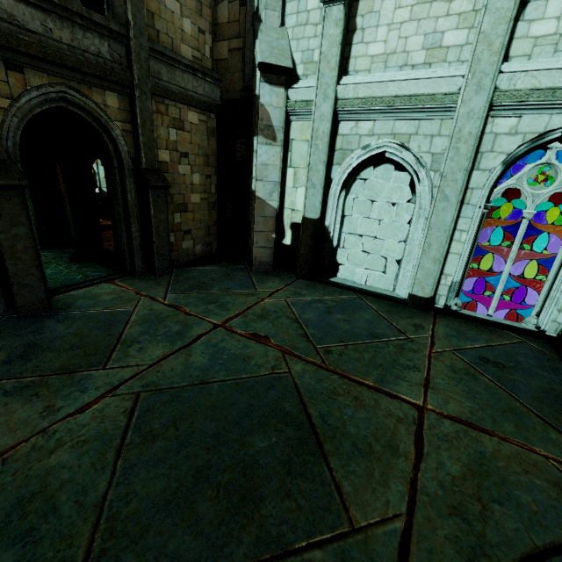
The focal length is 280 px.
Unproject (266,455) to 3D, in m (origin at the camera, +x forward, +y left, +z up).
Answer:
(3.36, 0.17, -2.08)

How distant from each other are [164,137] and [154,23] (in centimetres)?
260

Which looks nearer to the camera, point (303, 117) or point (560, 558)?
point (560, 558)

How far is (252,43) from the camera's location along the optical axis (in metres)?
8.20

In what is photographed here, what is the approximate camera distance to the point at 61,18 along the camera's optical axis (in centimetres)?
554

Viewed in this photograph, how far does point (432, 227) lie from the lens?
6922mm

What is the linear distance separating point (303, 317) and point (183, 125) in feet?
21.8

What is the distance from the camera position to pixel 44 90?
220 inches

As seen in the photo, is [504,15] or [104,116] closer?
[504,15]

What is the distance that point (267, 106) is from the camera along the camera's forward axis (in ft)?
25.8

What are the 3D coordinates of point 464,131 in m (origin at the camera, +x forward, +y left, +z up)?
(6.12, -4.00, 3.26)

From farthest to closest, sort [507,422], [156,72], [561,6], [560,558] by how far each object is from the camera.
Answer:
[156,72]
[561,6]
[507,422]
[560,558]

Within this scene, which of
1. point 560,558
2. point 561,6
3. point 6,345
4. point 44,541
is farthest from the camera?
point 561,6

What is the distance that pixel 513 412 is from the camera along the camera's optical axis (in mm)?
4328

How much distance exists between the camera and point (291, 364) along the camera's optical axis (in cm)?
500

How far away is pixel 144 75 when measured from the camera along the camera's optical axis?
6.91 meters

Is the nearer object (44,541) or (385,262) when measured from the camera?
(44,541)

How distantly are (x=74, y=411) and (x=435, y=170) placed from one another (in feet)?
27.9

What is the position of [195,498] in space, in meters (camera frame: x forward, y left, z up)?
(2.86, 0.87, -2.21)

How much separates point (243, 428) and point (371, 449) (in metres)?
1.65

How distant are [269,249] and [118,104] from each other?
5.44 metres

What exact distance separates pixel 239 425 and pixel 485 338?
19.4ft

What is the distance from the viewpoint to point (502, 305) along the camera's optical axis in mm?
7250
